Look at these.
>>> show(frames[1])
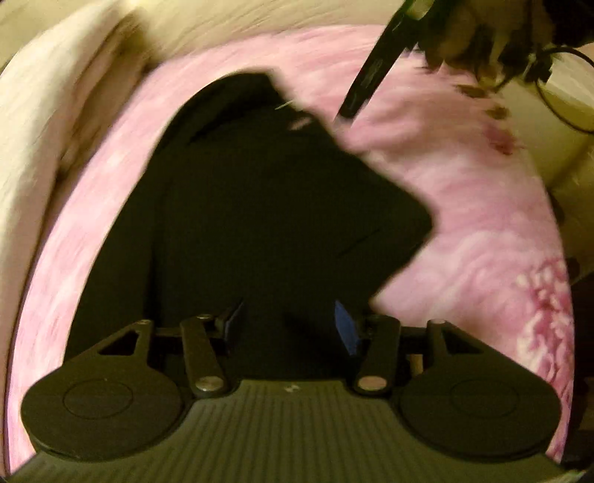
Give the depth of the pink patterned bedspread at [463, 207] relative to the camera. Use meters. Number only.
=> 0.277
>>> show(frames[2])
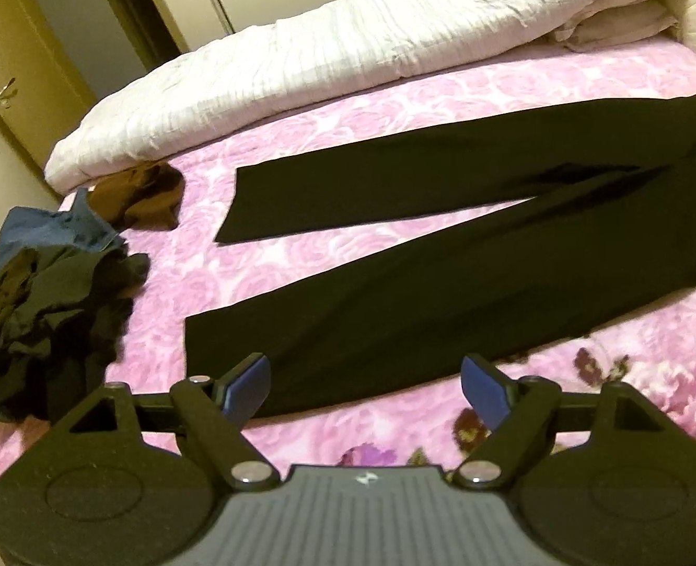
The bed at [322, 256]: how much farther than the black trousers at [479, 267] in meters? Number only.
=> 0.102
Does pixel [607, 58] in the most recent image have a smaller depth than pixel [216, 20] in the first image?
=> no
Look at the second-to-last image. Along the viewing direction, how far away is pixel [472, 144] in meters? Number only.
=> 0.314
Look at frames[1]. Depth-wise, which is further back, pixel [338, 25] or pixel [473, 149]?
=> pixel [338, 25]
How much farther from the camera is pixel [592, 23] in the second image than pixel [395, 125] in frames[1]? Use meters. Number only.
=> 0.323
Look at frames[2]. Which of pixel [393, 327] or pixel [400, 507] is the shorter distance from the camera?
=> pixel [400, 507]
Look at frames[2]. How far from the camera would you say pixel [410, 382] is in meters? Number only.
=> 0.427
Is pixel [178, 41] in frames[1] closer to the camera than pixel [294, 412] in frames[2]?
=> no
